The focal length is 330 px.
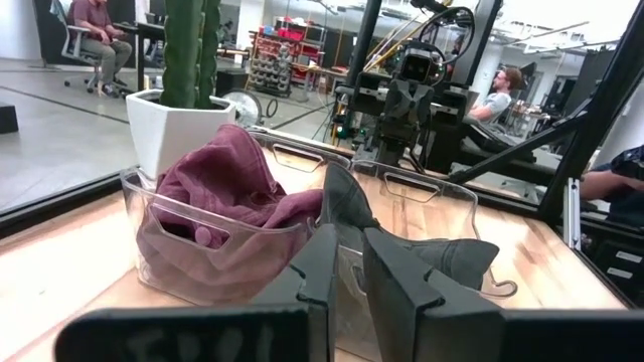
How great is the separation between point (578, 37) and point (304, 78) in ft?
8.832

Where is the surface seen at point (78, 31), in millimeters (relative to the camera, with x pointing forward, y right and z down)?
(3347, -2554, -1586)

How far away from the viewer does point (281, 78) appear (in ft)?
12.557

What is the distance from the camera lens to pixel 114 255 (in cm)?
28.9

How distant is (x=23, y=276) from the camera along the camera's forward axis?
0.256 metres

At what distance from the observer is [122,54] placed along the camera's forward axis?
11.677 ft

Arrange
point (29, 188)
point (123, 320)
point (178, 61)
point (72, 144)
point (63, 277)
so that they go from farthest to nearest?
1. point (72, 144)
2. point (29, 188)
3. point (178, 61)
4. point (63, 277)
5. point (123, 320)

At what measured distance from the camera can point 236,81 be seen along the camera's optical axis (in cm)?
330.6

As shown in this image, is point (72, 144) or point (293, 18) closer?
point (72, 144)

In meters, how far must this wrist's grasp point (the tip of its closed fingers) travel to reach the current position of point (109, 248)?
0.281

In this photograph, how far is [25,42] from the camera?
11.696 feet

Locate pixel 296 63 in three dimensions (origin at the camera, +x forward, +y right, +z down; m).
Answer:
(3.781, -0.330, -1.400)

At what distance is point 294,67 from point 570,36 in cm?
272.5

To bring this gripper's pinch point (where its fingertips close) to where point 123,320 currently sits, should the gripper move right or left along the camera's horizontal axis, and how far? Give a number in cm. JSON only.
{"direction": "left", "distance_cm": 3.2}

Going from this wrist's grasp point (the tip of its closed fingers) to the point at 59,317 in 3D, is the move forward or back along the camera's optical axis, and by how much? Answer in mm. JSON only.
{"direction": "forward", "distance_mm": 121}

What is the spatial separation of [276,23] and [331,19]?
65.3 centimetres

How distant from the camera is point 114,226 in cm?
32.2

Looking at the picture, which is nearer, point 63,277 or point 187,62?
point 63,277

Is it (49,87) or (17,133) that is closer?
(17,133)

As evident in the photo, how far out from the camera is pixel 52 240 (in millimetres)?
293

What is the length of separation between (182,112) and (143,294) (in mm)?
252

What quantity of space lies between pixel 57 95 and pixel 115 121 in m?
0.937

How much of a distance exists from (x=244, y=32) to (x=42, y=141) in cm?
237.1

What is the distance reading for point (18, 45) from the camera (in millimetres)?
3526

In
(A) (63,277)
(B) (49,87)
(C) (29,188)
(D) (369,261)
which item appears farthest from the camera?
(B) (49,87)

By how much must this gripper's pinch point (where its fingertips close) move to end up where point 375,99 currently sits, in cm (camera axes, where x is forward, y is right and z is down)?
(42.6, 7.4, -15.9)

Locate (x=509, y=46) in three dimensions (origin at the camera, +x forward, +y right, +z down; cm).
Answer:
(308.2, 176.6, -131.4)
